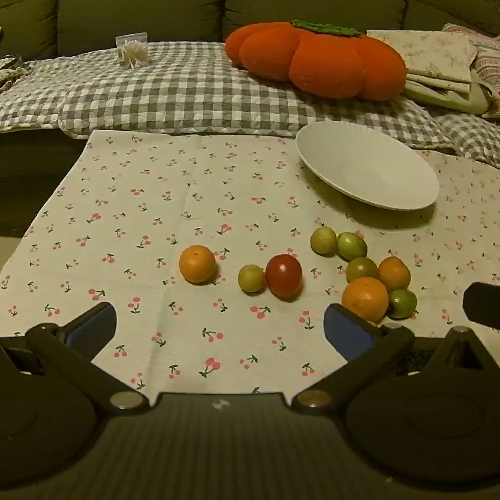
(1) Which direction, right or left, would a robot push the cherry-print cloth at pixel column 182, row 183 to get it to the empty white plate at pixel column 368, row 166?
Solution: Right
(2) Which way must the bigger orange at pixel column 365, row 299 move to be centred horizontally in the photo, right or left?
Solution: Left
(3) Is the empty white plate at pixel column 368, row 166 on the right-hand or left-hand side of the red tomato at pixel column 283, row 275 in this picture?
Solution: Right
